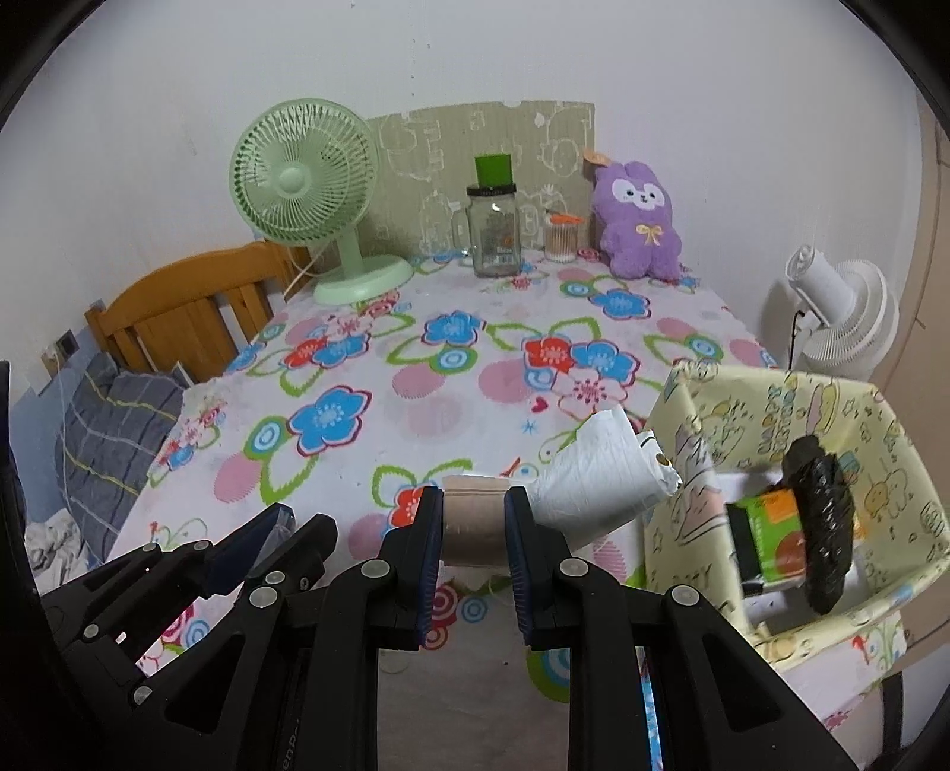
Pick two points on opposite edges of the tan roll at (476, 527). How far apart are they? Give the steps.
True span ≈ 3.2 cm
Opposite edges: (476, 566), (477, 476)
Span in pixels = sqrt((477 - 476)^2 + (566 - 476)^2) = 90 px
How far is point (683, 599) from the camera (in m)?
0.064
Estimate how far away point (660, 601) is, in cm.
7.0
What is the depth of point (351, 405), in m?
0.339
